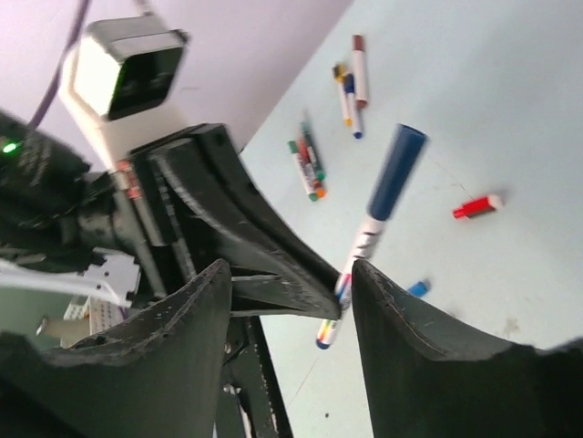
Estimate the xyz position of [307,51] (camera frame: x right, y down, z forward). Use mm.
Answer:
(29, -300, 702)

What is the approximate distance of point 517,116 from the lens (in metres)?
0.345

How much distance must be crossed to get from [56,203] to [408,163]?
206 millimetres

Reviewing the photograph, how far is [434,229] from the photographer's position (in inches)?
14.81

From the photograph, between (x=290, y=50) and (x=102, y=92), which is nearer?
(x=102, y=92)

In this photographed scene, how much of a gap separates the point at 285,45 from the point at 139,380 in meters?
0.705

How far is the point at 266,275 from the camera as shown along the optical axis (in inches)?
8.27

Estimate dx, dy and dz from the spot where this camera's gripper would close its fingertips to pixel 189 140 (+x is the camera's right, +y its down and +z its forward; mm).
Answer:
(-52, -59, 53)

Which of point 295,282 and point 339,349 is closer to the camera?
point 295,282

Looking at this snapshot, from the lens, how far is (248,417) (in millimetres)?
497

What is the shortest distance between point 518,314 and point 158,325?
30.0 cm

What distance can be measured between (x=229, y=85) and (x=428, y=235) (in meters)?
0.484

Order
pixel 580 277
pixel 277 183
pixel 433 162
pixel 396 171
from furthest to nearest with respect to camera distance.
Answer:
pixel 277 183
pixel 433 162
pixel 580 277
pixel 396 171

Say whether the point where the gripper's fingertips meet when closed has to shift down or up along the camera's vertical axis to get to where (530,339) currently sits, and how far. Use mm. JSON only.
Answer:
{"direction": "down", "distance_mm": 72}

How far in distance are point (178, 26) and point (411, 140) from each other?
23.30 inches

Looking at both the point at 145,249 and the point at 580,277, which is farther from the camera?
the point at 580,277

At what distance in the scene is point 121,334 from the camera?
79 mm

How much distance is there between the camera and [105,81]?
6.98 inches

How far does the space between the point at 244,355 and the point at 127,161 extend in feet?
1.347

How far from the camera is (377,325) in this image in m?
0.102

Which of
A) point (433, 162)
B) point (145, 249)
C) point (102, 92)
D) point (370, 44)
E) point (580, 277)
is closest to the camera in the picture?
point (102, 92)

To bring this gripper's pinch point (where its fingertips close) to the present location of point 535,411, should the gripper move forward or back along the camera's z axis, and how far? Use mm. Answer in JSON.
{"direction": "back", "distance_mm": 107}

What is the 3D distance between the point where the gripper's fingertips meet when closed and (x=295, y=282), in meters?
0.056

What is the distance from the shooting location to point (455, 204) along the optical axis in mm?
367

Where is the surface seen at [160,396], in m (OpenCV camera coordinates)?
(-0.023, 0.031, 0.069)

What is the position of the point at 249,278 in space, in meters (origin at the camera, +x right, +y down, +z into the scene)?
(-0.023, 0.033, 0.215)

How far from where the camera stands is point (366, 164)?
0.471 meters
